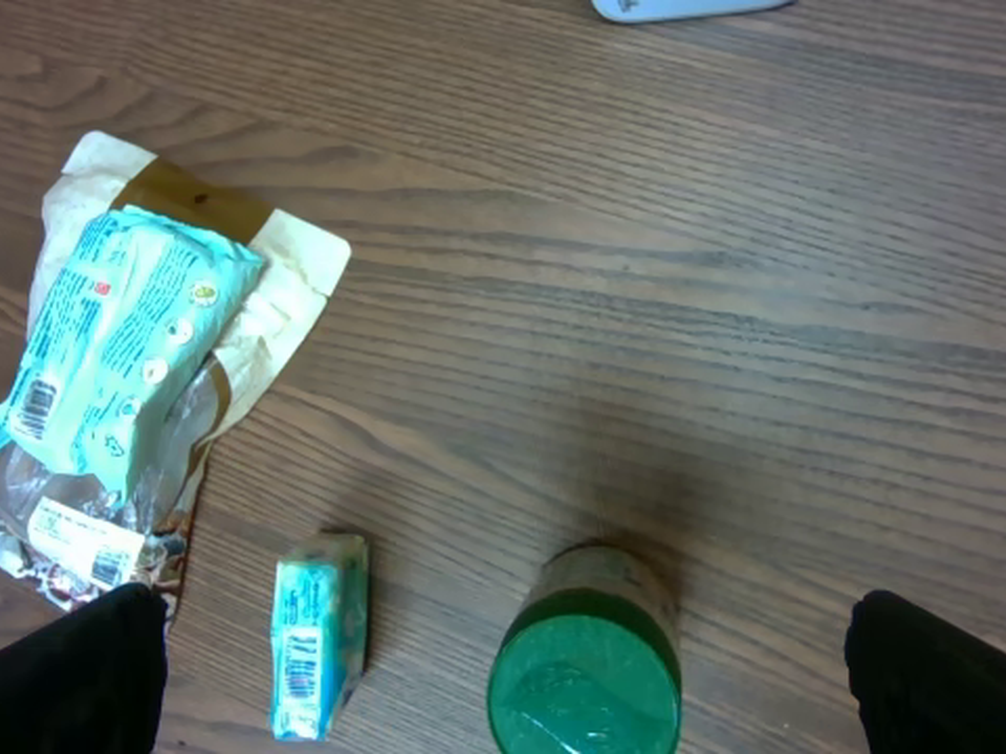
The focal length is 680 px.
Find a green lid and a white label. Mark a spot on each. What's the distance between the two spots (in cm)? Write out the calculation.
Green lid: at (583, 683), depth ~ 22.2 cm
White label: at (80, 541), depth ~ 31.2 cm
Gap across the image ~ 22.6 cm
Depth gap = 31.2 - 22.2 = 9.0 cm
Total distance = sqrt(gap across the image**2 + depth gap**2) = sqrt(22.6**2 + 9.0**2) = 24.3 cm
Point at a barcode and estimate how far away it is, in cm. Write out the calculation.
Pixel: (34, 409)
Edges: (26, 433), (44, 381)
Size in pixels = sqrt((44 - 26)**2 + (433 - 381)**2) = 55 px
Real size ~ 2.3 cm
Distance = focal length * real size / size in pixels = 680 * 2.3 / 55 = 28.4 cm
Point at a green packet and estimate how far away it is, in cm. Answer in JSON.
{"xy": [317, 625], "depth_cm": 27.7}
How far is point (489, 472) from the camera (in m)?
0.314
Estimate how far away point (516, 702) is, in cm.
22.6
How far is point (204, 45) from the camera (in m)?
0.337
